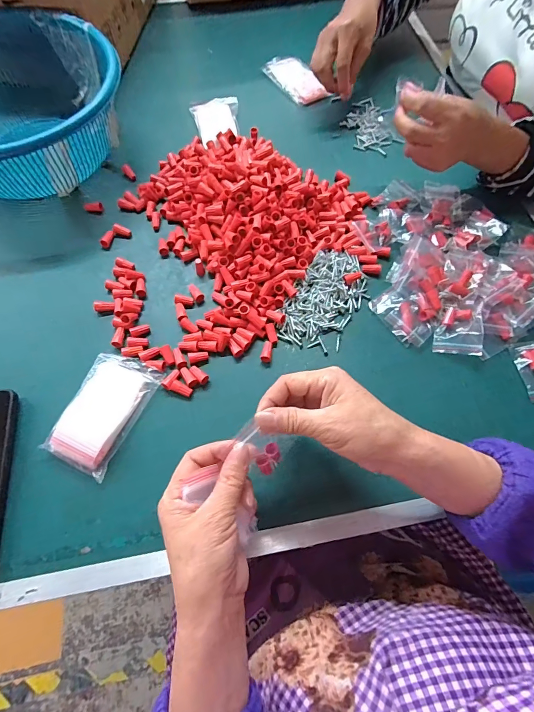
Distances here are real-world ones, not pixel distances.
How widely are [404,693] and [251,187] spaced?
492 mm

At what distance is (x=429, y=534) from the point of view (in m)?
0.425

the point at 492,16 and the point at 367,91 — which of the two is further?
the point at 367,91

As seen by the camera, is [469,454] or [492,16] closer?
[469,454]

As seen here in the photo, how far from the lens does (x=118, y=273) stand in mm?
427

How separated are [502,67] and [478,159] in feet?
0.567

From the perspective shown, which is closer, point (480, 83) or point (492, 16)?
point (492, 16)

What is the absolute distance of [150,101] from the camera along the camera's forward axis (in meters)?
0.598

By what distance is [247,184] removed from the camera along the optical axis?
431 mm

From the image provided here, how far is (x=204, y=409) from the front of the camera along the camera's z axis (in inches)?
14.99

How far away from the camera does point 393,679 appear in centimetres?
26.2

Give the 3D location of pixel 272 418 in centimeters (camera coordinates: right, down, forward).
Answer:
(0.4, 4.9, 27.7)

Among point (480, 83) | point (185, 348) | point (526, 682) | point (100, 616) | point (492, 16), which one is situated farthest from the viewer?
point (100, 616)

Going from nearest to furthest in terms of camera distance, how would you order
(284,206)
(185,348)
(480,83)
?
(185,348)
(284,206)
(480,83)

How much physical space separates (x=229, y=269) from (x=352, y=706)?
40.8cm

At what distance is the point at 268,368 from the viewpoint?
0.396 meters

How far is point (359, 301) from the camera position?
1.405 feet

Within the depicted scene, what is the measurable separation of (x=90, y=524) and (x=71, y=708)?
100.9 cm

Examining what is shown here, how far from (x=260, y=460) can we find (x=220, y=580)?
3.72 inches

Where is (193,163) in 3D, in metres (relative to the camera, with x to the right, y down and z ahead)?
(-0.100, -0.261, 0.483)

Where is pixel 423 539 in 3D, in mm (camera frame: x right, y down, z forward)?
(186, 218, 422)

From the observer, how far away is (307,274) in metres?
0.431

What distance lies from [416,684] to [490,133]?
22.65 inches
